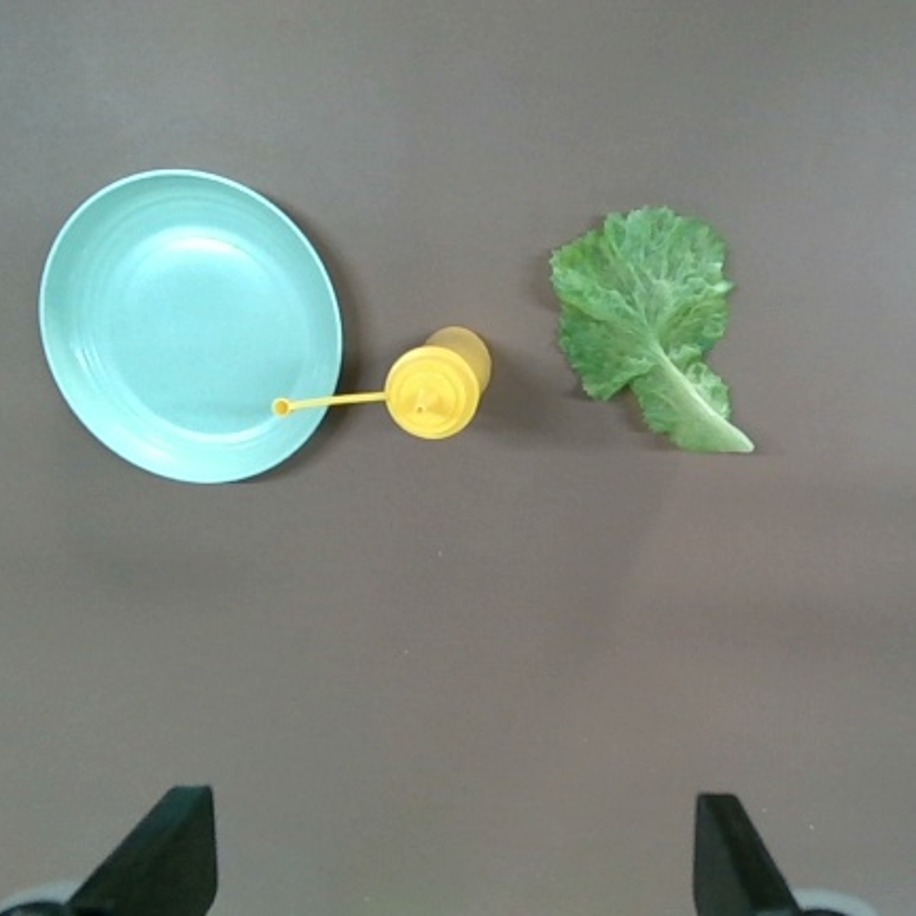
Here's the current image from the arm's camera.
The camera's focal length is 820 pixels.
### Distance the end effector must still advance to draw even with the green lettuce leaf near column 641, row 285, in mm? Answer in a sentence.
The remaining forward travel before the fingers are even with the green lettuce leaf near column 641, row 285 is 375 mm.

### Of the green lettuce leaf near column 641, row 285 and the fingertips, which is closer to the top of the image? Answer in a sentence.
The green lettuce leaf near column 641, row 285 is nearer the top of the image than the fingertips.

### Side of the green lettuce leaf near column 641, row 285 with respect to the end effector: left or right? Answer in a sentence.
To center on the green lettuce leaf near column 641, row 285, the arm must translate right.

